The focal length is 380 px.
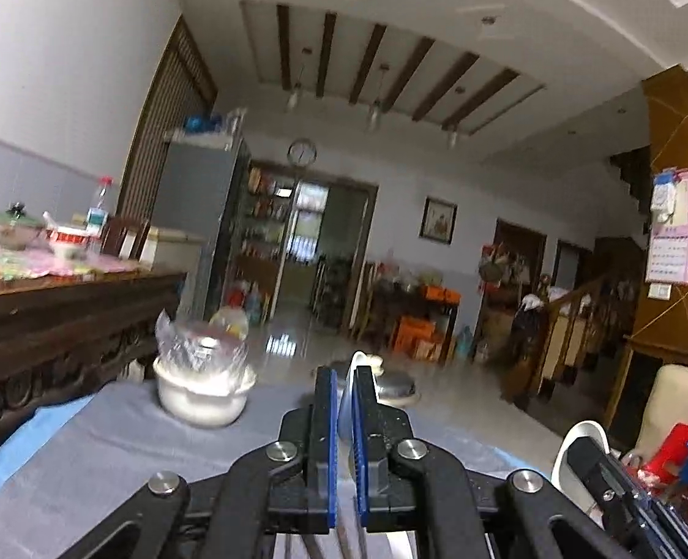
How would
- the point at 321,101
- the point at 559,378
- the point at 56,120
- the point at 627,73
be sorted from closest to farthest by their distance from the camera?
the point at 56,120 → the point at 627,73 → the point at 559,378 → the point at 321,101

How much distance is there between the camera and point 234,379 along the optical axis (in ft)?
1.898

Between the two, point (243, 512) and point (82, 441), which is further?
point (82, 441)

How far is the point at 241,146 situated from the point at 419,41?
1.767 meters

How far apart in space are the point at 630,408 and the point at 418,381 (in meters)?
1.987

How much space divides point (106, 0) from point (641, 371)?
12.683ft

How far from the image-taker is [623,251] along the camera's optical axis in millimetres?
4619

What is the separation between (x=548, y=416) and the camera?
2623mm

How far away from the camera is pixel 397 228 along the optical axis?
5.040 m

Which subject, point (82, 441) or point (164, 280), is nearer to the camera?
point (82, 441)

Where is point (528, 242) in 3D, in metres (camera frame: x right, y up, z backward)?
(2.838, 0.573, -5.277)

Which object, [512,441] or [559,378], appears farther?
[559,378]

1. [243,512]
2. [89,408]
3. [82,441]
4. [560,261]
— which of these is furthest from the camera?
[560,261]

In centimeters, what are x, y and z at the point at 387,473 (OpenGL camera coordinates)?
(1.0, -4.3, -7.6)

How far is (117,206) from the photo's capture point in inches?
91.44

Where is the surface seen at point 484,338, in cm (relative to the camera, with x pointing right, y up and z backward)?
(199.0, -83.8, -502.6)

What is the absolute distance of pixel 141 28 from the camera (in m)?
1.811

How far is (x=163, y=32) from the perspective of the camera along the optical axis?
2.122m

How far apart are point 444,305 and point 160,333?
13.614 feet

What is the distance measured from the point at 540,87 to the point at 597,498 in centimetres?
355.2

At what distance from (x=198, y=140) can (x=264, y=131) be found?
6.585 feet

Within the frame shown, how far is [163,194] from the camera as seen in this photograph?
2.892 metres

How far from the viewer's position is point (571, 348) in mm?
3100
